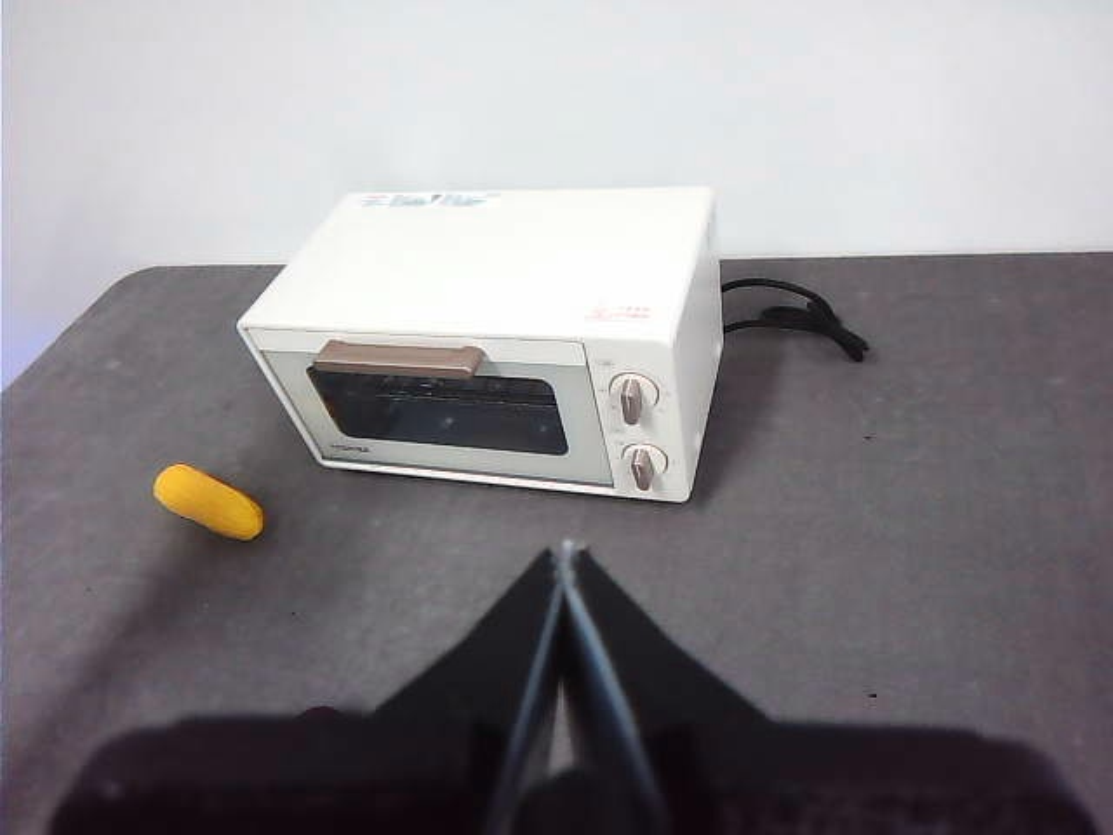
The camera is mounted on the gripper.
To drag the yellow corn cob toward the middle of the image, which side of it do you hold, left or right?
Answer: right
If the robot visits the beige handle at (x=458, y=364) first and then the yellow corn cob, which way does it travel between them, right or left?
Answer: left
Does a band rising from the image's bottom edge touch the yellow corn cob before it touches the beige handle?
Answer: yes
